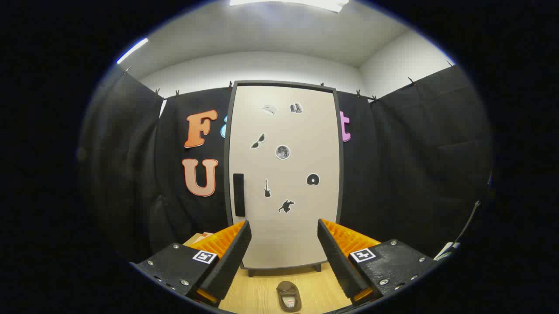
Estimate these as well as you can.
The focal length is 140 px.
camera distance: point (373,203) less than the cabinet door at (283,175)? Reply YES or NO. NO.
